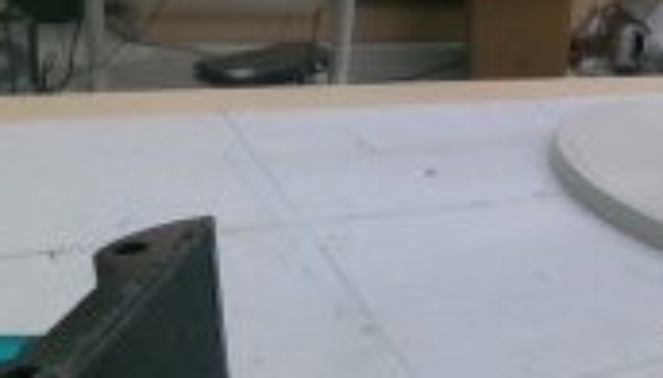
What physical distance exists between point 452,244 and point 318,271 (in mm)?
63

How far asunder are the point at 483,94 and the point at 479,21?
6.366 feet

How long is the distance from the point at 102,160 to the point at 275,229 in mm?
101

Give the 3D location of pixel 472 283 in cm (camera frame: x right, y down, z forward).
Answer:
(5.6, 3.8, 32.7)

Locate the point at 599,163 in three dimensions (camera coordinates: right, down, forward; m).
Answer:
(0.138, -0.013, 0.417)

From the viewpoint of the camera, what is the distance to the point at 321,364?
0.28 metres

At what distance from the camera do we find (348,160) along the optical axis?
42.8 cm

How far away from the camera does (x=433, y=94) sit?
1.755 ft

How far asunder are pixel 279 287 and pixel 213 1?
1.88 metres

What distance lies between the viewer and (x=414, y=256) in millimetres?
343

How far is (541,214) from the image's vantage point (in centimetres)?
38.6

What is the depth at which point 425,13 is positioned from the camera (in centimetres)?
285.2

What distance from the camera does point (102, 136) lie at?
431 mm

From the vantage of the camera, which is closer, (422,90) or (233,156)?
(233,156)

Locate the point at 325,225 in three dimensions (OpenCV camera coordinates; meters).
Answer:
(-0.001, 0.016, 0.362)

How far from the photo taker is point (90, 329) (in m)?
0.07

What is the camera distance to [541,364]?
28.1 centimetres

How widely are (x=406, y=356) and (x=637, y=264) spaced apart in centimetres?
12.8

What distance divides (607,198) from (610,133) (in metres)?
0.09
